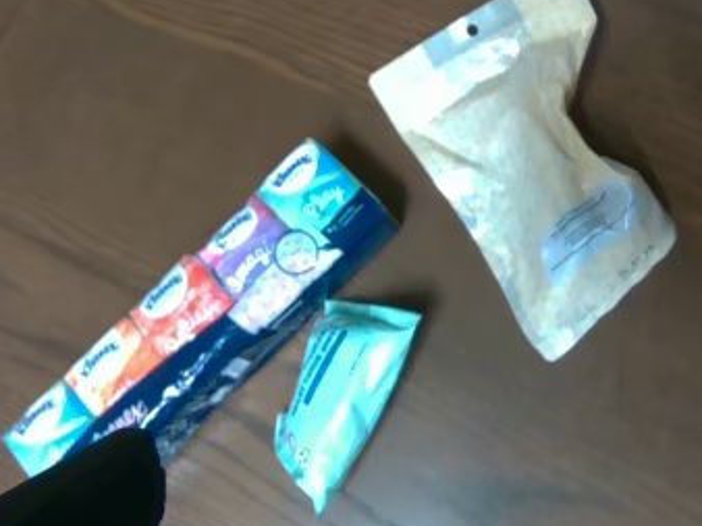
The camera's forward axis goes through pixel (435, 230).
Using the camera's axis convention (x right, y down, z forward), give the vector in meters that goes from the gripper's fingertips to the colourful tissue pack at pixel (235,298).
(-0.120, 0.008, 0.311)
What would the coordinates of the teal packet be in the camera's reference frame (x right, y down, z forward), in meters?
(-0.045, 0.066, 0.399)
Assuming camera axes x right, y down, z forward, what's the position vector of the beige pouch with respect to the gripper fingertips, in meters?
(0.079, -0.039, 0.310)
